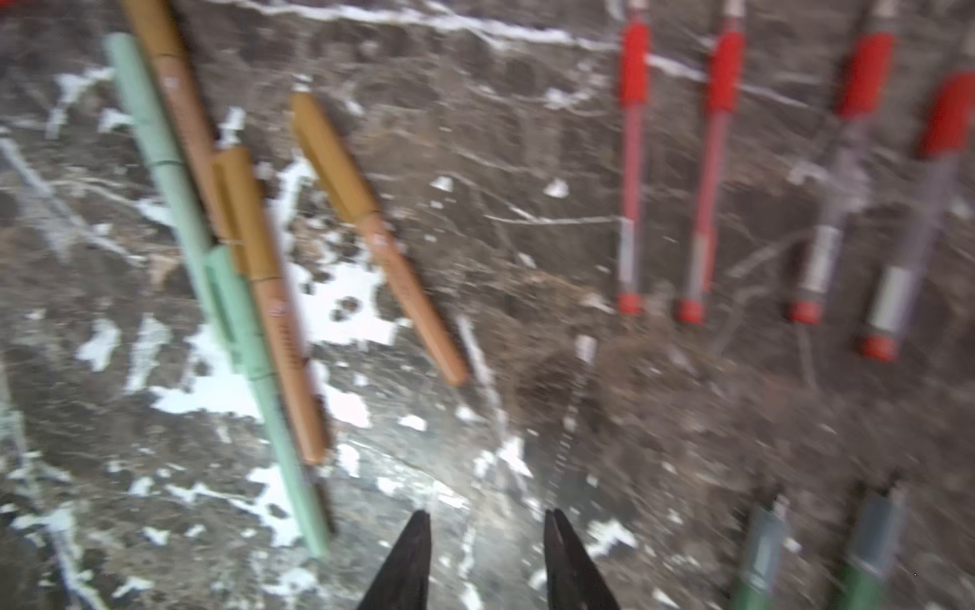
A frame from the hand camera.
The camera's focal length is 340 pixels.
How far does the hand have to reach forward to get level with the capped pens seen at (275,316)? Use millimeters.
The fingertips would draw level with the capped pens seen at (275,316) after a forward move of 71 millimeters.
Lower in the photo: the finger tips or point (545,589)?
Point (545,589) is lower in the photo.
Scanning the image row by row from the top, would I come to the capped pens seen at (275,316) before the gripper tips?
Yes.
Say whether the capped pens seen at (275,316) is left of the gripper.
yes
